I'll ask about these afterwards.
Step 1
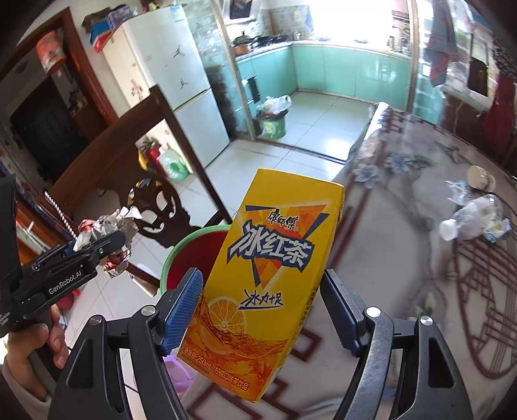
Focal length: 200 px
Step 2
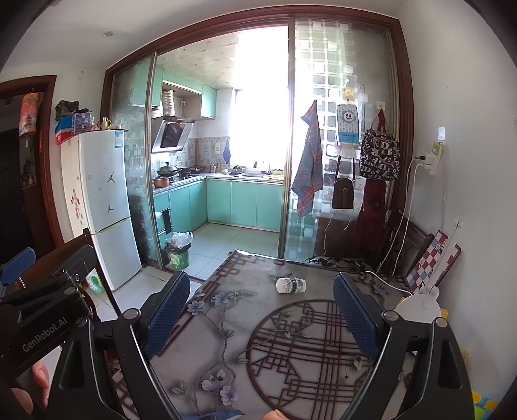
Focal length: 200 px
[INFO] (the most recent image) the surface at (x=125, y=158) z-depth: 1607 millimeters.
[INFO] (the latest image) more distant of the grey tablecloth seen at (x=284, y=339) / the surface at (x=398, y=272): The surface at (x=398, y=272).
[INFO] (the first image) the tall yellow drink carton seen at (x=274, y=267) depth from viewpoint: 97 millimeters.
